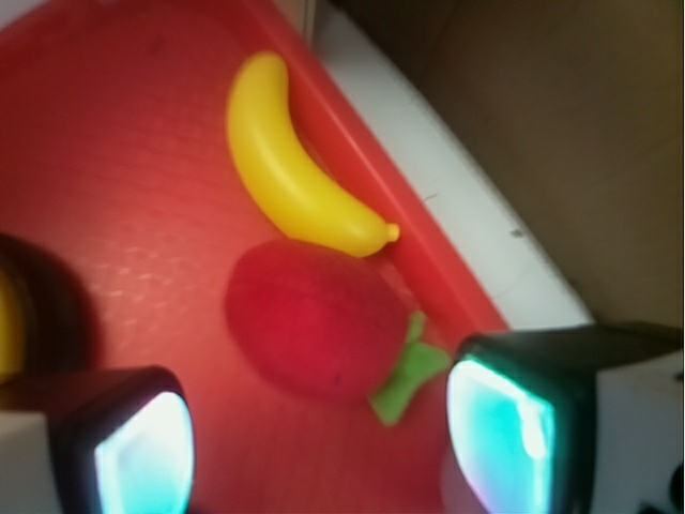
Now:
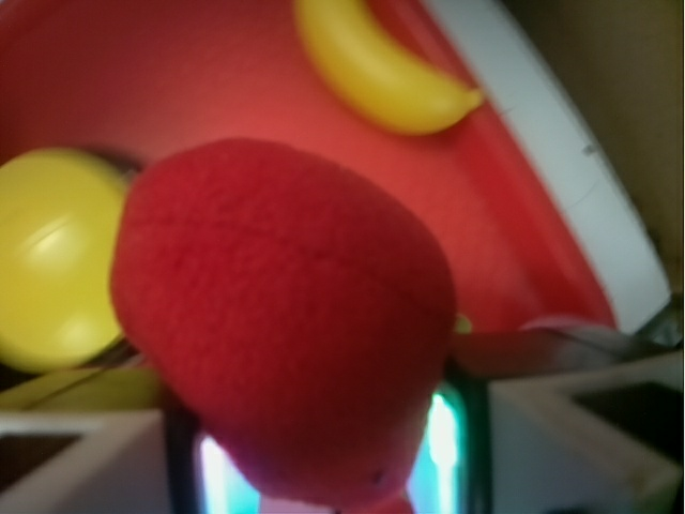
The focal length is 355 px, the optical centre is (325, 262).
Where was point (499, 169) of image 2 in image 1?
[419, 256]
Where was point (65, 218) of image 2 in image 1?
out of view
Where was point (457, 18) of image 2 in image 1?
[377, 110]
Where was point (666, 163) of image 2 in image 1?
[599, 242]
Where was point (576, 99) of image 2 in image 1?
[500, 184]
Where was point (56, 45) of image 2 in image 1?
out of view
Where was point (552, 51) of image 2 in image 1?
[473, 139]
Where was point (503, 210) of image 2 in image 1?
[429, 299]
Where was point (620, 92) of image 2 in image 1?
[543, 175]
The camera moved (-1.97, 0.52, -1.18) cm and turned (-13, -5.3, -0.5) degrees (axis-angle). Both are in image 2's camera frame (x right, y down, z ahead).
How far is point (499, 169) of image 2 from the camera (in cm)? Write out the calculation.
In image 1: (419, 256)
Lens distortion: small
Without the rotation = (419, 256) rotated by (13, 5.3, 0.5) degrees = (459, 173)
Parallax in x = 459 - 499 = -40 px
Pixels from centre = 459 - 325 = 134 px
Depth = (focal length * move right - pixels from centre * move ahead) / parallax = (355 * (-1.97) - 134 * (-1.18)) / (-40) = (-699.35 - (-158.12)) / (-40) = -541.23 / (-40) = 13.5 cm
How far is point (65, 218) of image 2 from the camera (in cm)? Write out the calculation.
In image 1: out of view, so can't triangulate
Depth by eye ≈ 9.7 cm
